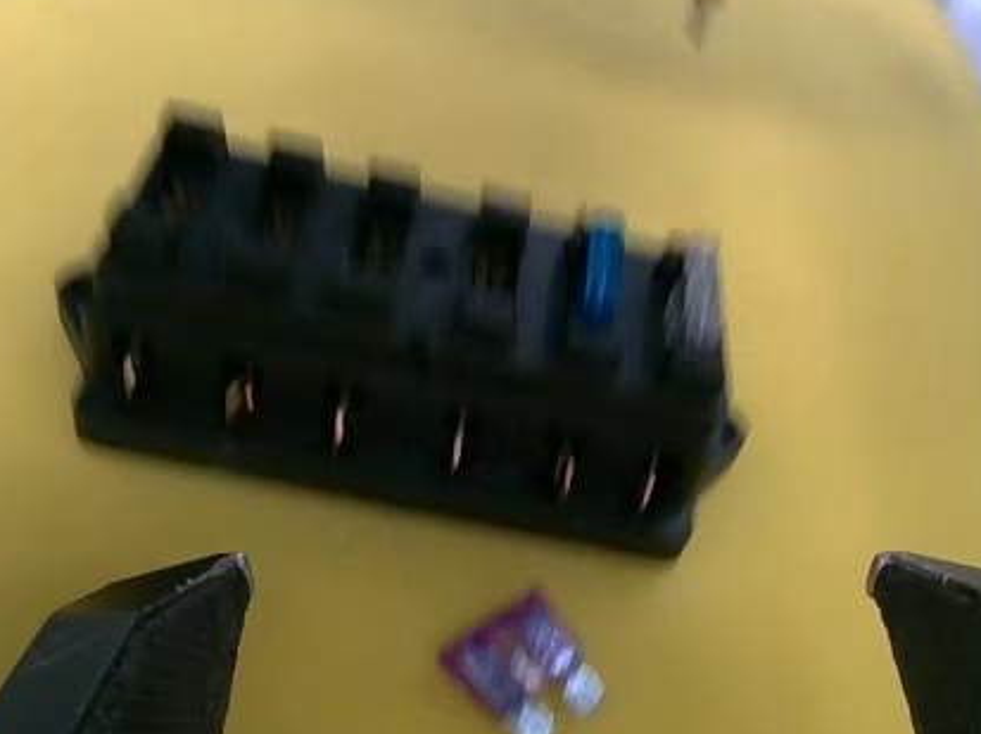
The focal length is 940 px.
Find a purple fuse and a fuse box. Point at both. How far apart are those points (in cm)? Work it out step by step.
Purple fuse: at (516, 663), depth ≈ 12.9 cm
Fuse box: at (404, 338), depth ≈ 12.8 cm
Difference in the image plane ≈ 4.7 cm
Depth difference = 12.9 - 12.8 = 0.1 cm
Total distance = √(difference in the image plane² + depth difference²) = √(4.7² + 0.1²) = 4.7 cm
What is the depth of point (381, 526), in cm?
14.1
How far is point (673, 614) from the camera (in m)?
0.140
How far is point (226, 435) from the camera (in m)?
0.133
